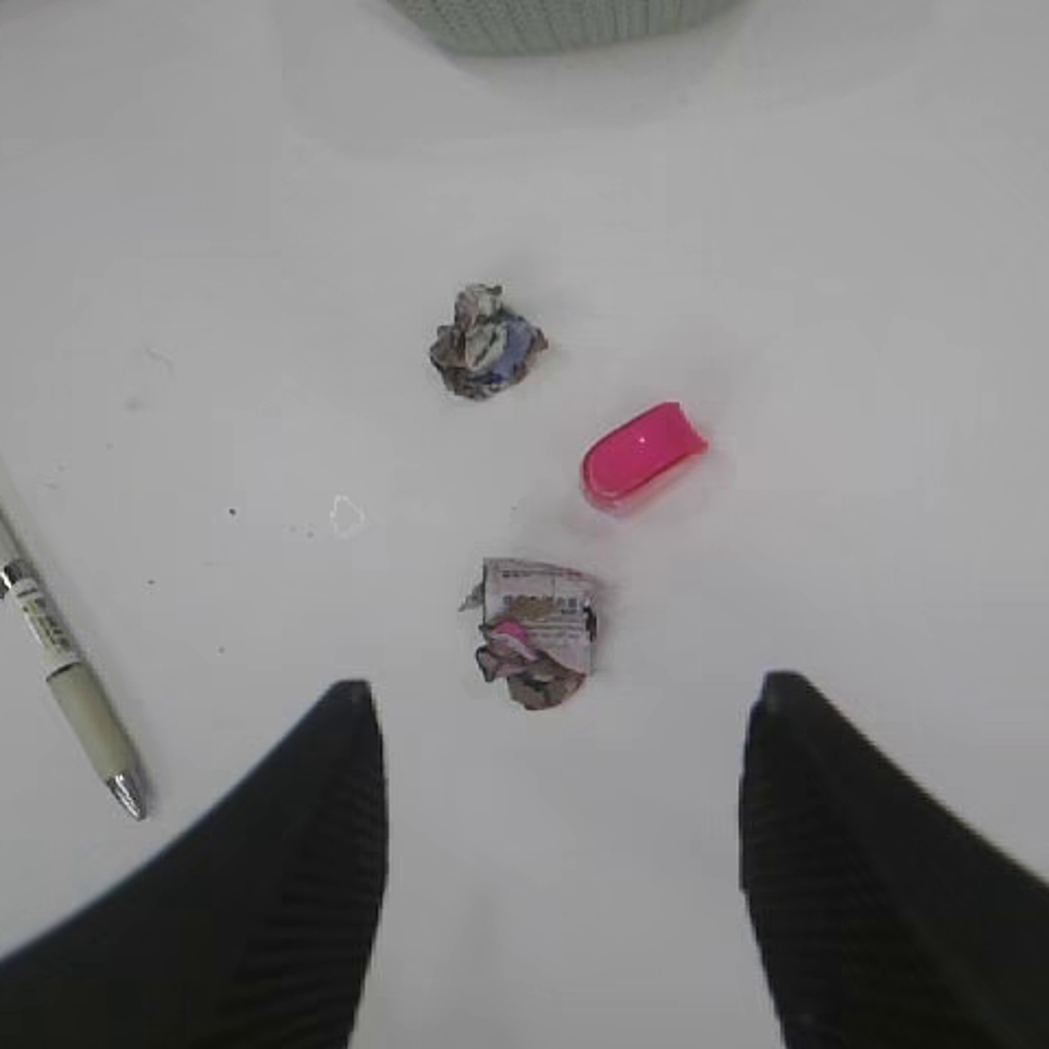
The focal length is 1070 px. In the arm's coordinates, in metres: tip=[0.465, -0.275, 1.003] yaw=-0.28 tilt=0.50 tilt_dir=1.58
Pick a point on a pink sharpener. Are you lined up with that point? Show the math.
Pink sharpener: at (643, 455)
Spot straight below the gripper: (647, 599)
Gap right in the image ≈ 0.000 m
Gap up in the image ≈ 0.044 m
Image right, in the arm's axes = (cos(yaw), sin(yaw)) = (cos(-0.28), sin(-0.28)) = (0.961, -0.276)
Image up, in the arm's axes = (-sin(yaw), cos(yaw)) = (0.276, 0.961)
Move = gap right * image right + gap up * image up = 0.000 * (0.961, -0.276) + 0.044 * (0.276, 0.961) = (0.012, 0.042) m
Target = tip + move = (0.465, -0.275) + (0.012, 0.042) = (0.477, -0.233) m
Length of the move = sqrt(0.012^2 + 0.042^2) = 0.044 m
Lined up (within 0.02 m)? 0.044 >= 0.02, so no
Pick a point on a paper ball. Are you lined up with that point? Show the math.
Paper ball: at (536, 632)
Spot straight below the gripper: (647, 599)
Gap right in the image ≈ -0.032 m
Gap up in the image ≈ -0.008 m
Image right, in the arm's axes = (cos(yaw), sin(yaw)) = (cos(-0.28), sin(-0.28)) = (0.961, -0.276)
Image up, in the arm's axes = (-sin(yaw), cos(yaw)) = (0.276, 0.961)
Move = gap right * image right + gap up * image up = -0.032 * (0.961, -0.276) + (-0.008) * (0.276, 0.961) = (-0.033, 0.001) m
Target = tip + move = (0.465, -0.275) + (-0.033, 0.001) = (0.432, -0.274) m
Length of the move = sqrt((-0.033)^2 + 0.001^2) = 0.033 m
Lined up (within 0.02 m)? 0.033 >= 0.02, so no
